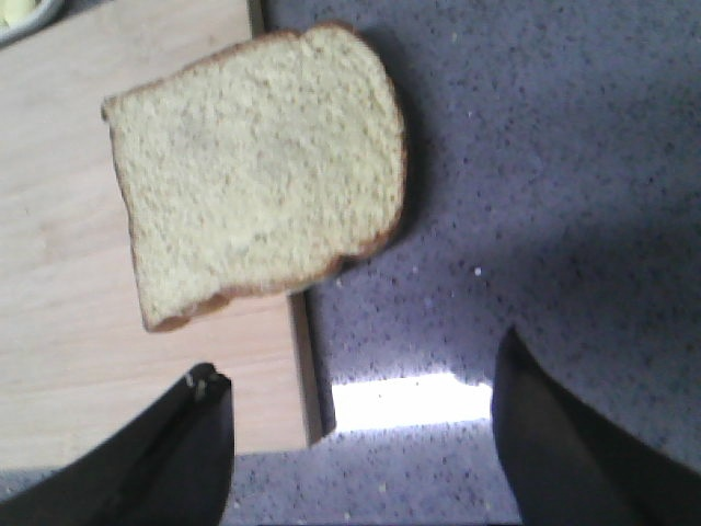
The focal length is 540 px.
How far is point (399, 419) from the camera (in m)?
0.248
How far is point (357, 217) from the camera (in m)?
0.231
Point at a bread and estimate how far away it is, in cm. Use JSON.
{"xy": [261, 158], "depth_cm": 24.6}
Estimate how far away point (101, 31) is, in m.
0.304
